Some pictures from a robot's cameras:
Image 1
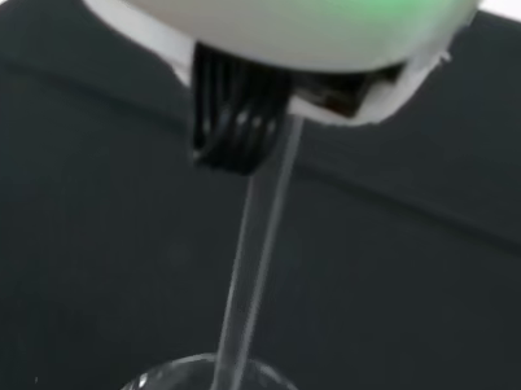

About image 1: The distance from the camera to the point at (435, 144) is 23.7 in.
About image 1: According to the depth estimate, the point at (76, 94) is 23.3 in from the camera.
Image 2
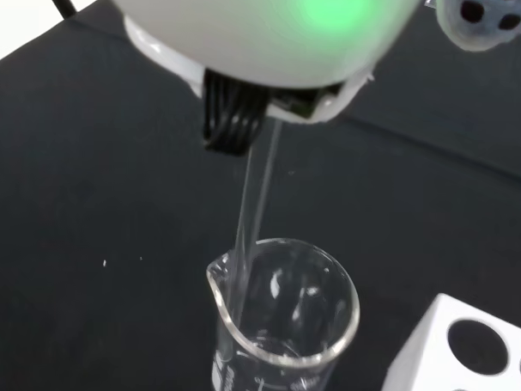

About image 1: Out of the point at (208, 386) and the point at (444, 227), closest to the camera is the point at (208, 386).
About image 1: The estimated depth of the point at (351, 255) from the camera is 19.6 in.
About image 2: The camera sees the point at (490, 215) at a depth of 17.3 in.
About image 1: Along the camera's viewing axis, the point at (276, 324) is 17.6 in out.
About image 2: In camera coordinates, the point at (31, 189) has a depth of 15.8 in.
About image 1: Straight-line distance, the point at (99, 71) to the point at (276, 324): 10.8 in.
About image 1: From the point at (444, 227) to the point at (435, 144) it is 3.7 in.
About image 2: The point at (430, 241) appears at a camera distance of 16.2 in.
